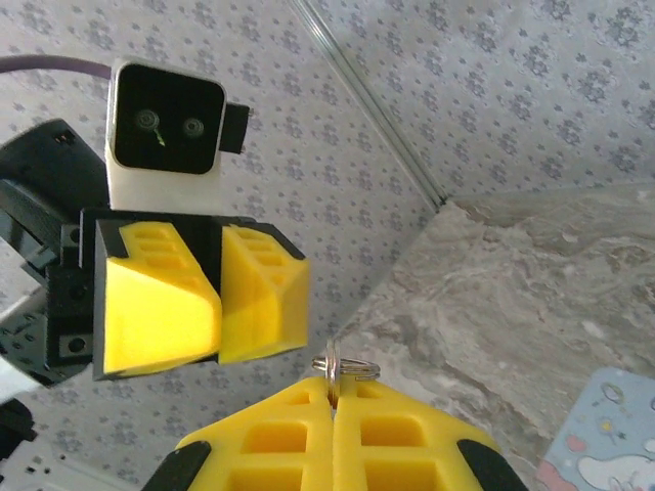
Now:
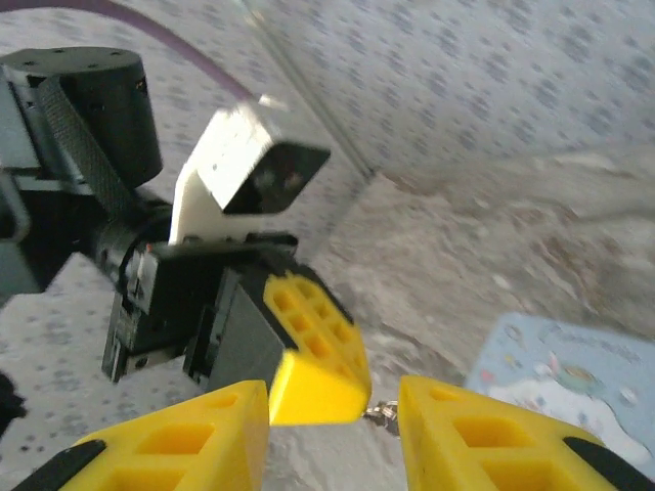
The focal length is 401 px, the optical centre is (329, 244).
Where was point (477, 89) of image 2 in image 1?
[567, 111]
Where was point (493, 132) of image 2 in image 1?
[585, 159]
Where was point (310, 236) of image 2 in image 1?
[372, 263]
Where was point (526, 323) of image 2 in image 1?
[630, 383]
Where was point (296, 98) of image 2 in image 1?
[367, 122]
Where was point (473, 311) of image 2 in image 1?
[555, 360]
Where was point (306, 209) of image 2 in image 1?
[370, 234]
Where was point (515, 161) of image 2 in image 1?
[610, 192]
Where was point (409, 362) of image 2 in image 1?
[476, 412]
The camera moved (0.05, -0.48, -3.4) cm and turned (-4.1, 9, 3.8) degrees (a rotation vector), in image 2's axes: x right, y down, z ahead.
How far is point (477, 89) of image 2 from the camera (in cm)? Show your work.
In image 1: (567, 111)
Lens distortion: small
With the camera's turn undone = (567, 111) rotated by (4.1, -9, -3.8) degrees = (484, 77)
Shift in y = 77 - 89 = -12 px
Pixels from centre = 77 - 244 = -167 px
Depth = (focal length * move down - pixels from centre * move ahead) / shift = (401 * (-0.48) - (-167) * (-3.4)) / (-12) = (-192.48 - 567.8) / (-12) = -760.28 / (-12) = 63.4 cm
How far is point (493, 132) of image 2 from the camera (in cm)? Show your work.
In image 1: (585, 159)
Lens distortion: small
With the camera's turn undone = (585, 159) rotated by (4.1, -9, -3.8) degrees = (501, 123)
Shift in y = 123 - 132 = -9 px, too small to triangulate
Depth: about 67.6 cm
